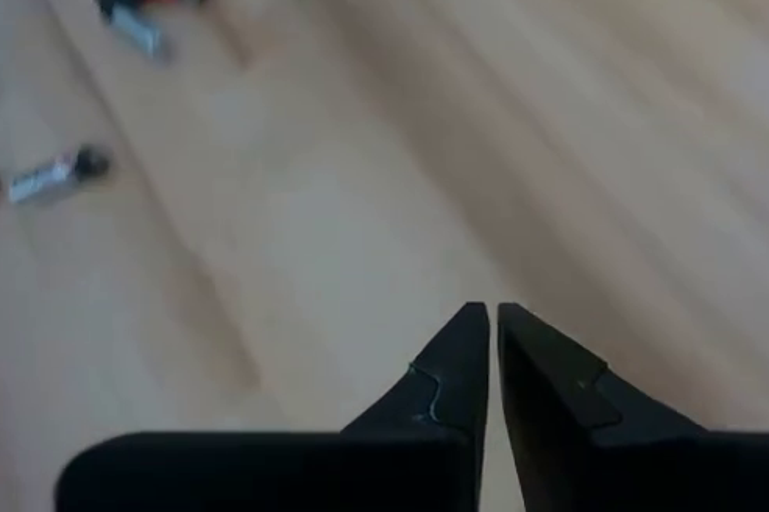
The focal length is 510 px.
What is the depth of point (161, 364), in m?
0.23
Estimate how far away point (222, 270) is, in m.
0.23
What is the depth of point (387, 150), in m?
0.23
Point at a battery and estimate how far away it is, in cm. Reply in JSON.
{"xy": [77, 167], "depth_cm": 25.5}
